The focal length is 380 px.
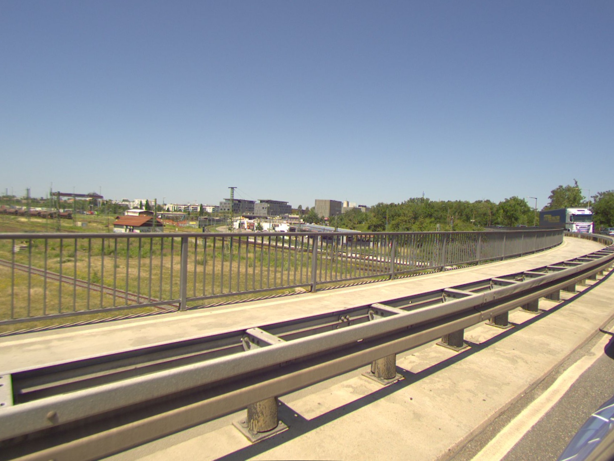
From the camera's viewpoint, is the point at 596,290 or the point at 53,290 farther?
the point at 53,290

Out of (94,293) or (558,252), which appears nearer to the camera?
(558,252)

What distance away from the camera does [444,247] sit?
385 inches

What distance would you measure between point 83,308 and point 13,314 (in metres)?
5.30

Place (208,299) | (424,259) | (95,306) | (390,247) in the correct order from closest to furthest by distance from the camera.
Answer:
(390,247) → (424,259) → (95,306) → (208,299)

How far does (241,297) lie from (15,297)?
22327mm

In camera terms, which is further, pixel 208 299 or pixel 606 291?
pixel 208 299

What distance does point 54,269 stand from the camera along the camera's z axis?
179ft

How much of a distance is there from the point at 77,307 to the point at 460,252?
117 feet

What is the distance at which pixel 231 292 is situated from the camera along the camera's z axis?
43.9 metres

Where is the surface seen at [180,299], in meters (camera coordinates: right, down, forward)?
(-13.55, 7.10, 40.47)

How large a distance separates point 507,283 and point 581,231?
1869 inches

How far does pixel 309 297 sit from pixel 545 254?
30.2m

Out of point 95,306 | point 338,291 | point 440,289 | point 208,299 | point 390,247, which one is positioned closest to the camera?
point 440,289

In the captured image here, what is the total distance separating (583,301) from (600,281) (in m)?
3.09

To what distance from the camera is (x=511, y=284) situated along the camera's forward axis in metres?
5.01

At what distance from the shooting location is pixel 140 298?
1636 inches

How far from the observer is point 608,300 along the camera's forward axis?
7.29m

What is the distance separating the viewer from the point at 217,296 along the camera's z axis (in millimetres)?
42100

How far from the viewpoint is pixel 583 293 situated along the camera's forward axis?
7.73m

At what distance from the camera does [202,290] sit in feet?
146

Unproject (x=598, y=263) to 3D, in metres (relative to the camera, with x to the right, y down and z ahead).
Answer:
(6.30, 0.69, 8.40)

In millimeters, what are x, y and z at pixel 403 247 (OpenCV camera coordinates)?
(2095, 350, 8376)
